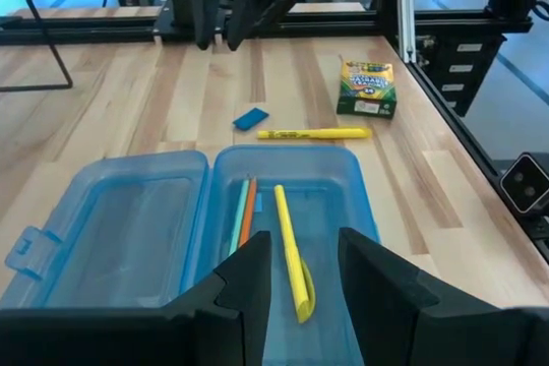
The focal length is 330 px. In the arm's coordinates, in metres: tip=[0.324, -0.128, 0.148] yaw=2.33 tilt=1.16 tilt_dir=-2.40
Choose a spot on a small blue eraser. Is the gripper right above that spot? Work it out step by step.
Small blue eraser: at (249, 120)
Going straight down, the gripper lands: below the picture
Gap right in the picture ≈ -0.038 m
Gap up in the picture ≈ 0.299 m
Picture right, in the arm's axes = (cos(yaw), sin(yaw)) = (cos(2.33), sin(2.33)) = (-0.688, 0.725)
Picture up, in the arm's axes = (-sin(yaw), cos(yaw)) = (-0.725, -0.688)
Move = gap right · picture right + gap up · picture up = -0.038 · (-0.688, 0.725) + 0.299 · (-0.725, -0.688) = (-0.191, -0.233) m
Target = tip + move = (0.324, -0.128) + (-0.191, -0.233) = (0.133, -0.361) m
Length of the move = √((-0.191)² + (-0.233)²) = 0.301 m
Lined up (within 0.02 m)? 0.301 ≥ 0.02, so no
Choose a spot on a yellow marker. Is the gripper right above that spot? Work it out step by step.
Yellow marker: at (291, 253)
Going straight down, the gripper lands: below the picture
Gap right in the picture ≈ 0.008 m
Gap up in the picture ≈ 0.096 m
Picture right, in the arm's axes = (cos(yaw), sin(yaw)) = (cos(2.33), sin(2.33)) = (-0.688, 0.725)
Picture up, in the arm's axes = (-sin(yaw), cos(yaw)) = (-0.725, -0.688)
Move = gap right · picture right + gap up · picture up = 0.008 · (-0.688, 0.725) + 0.096 · (-0.725, -0.688) = (-0.075, -0.060) m
Target = tip + move = (0.324, -0.128) + (-0.075, -0.060) = (0.249, -0.188) m
Length of the move = √((-0.075)² + (-0.060)²) = 0.096 m
Lined up (within 0.02 m)? 0.096 ≥ 0.02, so no
